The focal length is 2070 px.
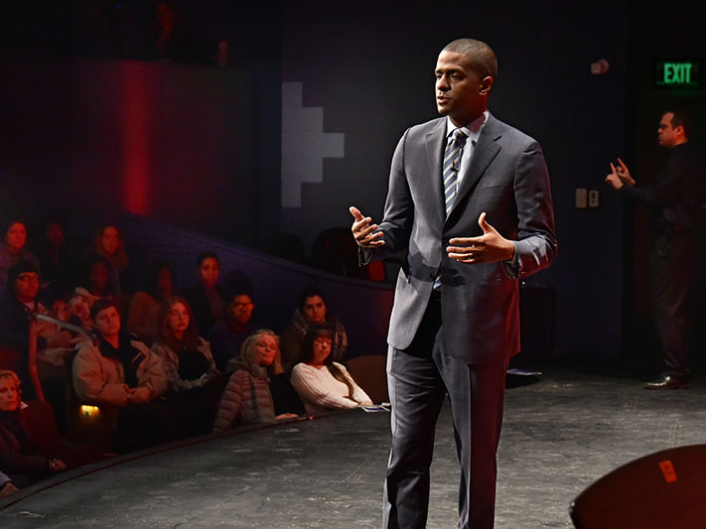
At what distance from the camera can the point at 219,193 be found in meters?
15.2

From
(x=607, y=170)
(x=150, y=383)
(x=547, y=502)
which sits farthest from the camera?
(x=607, y=170)

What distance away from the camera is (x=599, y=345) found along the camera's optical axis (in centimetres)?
1424

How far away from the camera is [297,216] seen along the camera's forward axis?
14.3 meters

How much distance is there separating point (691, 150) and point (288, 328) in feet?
7.70

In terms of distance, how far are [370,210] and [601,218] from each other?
1.58m

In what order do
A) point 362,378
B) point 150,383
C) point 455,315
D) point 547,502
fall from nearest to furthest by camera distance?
point 455,315
point 547,502
point 150,383
point 362,378

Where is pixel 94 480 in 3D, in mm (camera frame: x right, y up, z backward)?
(-945, -793, -7565)

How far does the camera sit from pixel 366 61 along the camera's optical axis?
559 inches

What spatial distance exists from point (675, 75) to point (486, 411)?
1000 cm

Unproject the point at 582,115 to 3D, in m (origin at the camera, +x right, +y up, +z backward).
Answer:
(1.56, 1.02, -14.10)

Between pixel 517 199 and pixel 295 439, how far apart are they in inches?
178

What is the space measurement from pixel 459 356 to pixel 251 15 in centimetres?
1197

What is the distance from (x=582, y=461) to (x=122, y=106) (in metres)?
6.73

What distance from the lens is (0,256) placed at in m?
9.97

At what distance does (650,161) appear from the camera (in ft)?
48.7

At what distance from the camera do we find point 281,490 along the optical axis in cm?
731

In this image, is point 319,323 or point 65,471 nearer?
point 65,471

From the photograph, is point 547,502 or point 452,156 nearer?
point 452,156

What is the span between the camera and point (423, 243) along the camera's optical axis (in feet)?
15.2

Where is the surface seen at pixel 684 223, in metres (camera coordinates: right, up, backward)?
(1.75, 0.22, -10.94)

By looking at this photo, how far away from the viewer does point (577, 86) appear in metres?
14.1

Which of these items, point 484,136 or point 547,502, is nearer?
point 484,136
